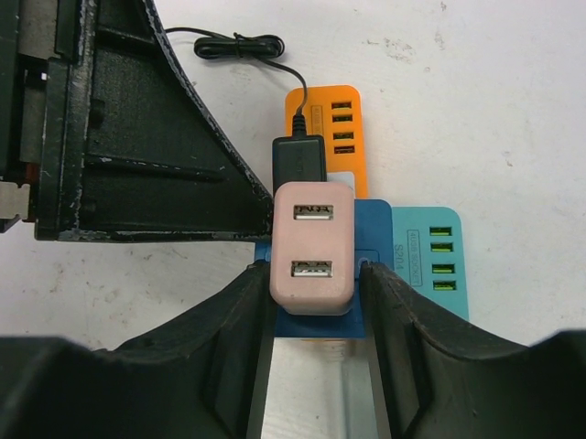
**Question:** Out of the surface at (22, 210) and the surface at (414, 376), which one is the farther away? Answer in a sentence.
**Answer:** The surface at (22, 210) is deeper.

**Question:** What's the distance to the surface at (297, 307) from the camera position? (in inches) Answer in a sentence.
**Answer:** It's 4.6 inches away.

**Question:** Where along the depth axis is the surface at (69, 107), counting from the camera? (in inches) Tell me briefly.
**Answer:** Around 4.5 inches.

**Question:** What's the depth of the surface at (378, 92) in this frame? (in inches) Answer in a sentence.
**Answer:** The camera is 11.3 inches from the surface at (378, 92).

